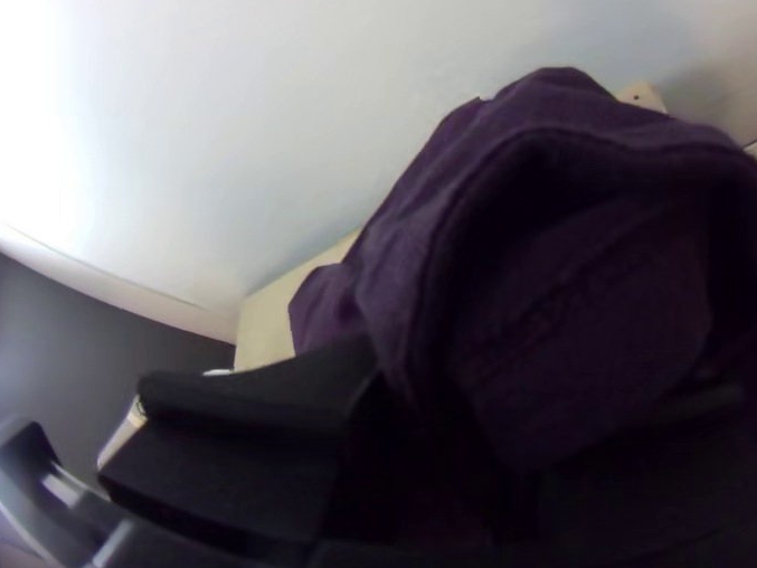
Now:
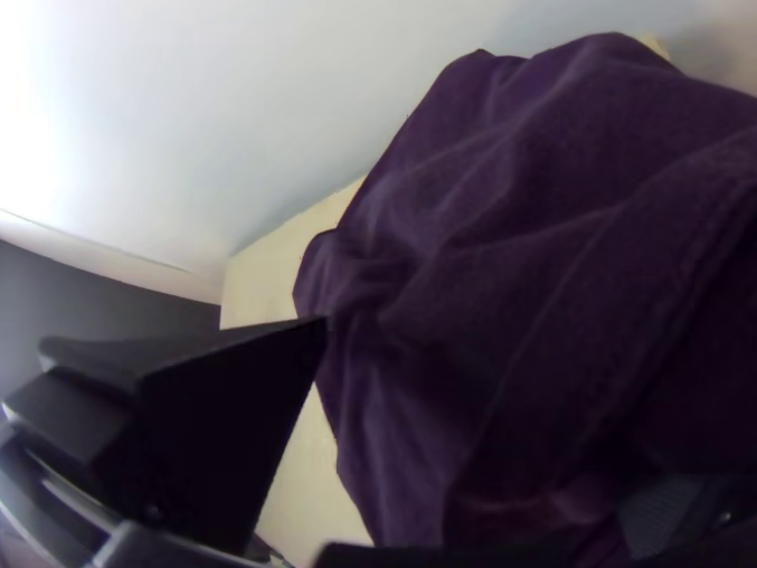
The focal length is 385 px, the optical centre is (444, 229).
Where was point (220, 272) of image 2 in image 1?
[236, 311]
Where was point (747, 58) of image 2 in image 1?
[743, 95]
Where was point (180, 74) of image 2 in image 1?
[204, 117]
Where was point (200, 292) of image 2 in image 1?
[215, 329]
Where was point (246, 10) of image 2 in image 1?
[268, 61]
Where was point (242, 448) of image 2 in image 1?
on the gripper
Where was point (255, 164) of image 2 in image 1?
[273, 207]
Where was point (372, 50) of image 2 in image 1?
[386, 102]
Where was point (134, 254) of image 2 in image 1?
[150, 287]
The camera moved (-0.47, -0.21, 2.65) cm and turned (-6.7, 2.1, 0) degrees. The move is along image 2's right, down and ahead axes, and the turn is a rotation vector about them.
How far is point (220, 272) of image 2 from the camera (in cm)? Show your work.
In image 1: (236, 311)
Lens distortion: too large to triangulate
Depth: about 123.6 cm
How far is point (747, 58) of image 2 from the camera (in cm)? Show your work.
In image 1: (743, 95)
Lens distortion: too large to triangulate
Depth: about 40.7 cm
